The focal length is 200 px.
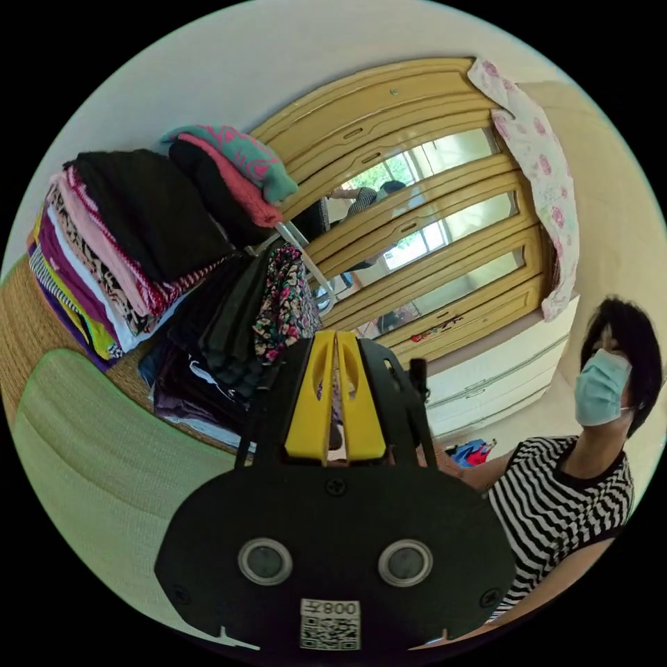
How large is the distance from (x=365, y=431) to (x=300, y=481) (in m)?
0.031

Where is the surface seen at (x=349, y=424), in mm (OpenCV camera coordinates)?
(5, 32, 71)

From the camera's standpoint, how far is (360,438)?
0.066m

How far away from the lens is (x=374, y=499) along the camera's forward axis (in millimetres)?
43

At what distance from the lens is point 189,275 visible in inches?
8.77

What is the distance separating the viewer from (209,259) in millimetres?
264

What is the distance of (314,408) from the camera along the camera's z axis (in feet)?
0.252

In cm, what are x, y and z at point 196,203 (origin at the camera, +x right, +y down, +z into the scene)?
(-24.3, -23.5, 23.5)

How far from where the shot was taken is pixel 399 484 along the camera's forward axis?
0.046 m

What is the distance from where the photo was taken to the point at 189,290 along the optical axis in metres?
0.237

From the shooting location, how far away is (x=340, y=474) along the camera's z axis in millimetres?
50

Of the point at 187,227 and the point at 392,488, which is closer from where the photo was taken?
the point at 392,488

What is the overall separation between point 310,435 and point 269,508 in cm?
3.0

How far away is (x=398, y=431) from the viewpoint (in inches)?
2.64

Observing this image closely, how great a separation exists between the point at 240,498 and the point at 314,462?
0.092 ft

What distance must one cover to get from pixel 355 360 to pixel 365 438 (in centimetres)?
4.3

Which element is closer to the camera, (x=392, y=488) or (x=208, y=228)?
(x=392, y=488)

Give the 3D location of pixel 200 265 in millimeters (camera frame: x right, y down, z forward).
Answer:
(-207, -112, 242)

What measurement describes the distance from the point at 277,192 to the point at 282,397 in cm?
48.0

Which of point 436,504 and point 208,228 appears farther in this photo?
point 208,228

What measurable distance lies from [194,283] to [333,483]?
32.0cm
